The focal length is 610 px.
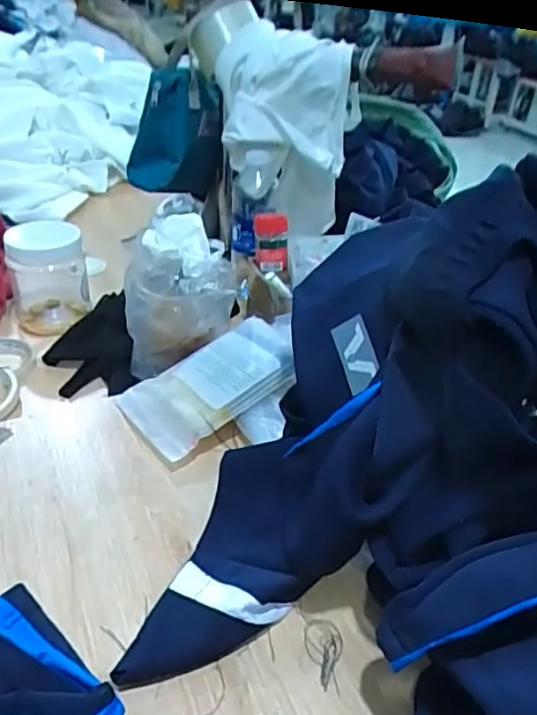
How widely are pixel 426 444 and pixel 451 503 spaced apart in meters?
0.039

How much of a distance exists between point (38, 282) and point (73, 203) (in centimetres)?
37.2

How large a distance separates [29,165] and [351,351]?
89.5 centimetres

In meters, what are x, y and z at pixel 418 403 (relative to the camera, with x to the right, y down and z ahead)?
(0.097, 0.030, 0.393)

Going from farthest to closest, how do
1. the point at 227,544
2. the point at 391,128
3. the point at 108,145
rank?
the point at 391,128 → the point at 108,145 → the point at 227,544

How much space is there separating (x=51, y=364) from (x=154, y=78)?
434mm

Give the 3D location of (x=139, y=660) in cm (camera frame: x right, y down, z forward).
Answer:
(-8.3, 19.5, 39.1)

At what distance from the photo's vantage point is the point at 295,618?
431mm

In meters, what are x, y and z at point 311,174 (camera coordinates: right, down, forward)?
(0.061, -0.259, 0.860)

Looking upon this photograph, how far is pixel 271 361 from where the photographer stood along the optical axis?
1.947ft

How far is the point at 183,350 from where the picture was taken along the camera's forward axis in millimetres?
643

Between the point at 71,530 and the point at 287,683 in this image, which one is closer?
the point at 287,683

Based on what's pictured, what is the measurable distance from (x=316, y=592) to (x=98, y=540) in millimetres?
172

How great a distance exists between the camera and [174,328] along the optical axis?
0.618 metres

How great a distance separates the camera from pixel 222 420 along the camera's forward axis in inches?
21.87

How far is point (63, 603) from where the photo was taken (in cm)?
42.9

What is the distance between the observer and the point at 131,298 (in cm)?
63.1

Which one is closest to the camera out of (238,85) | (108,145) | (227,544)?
(227,544)

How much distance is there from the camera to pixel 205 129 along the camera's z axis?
36.78 inches

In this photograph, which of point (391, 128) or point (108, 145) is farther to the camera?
point (391, 128)

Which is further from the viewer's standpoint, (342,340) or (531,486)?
(342,340)

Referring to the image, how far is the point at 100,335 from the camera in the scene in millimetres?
737

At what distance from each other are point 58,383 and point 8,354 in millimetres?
81
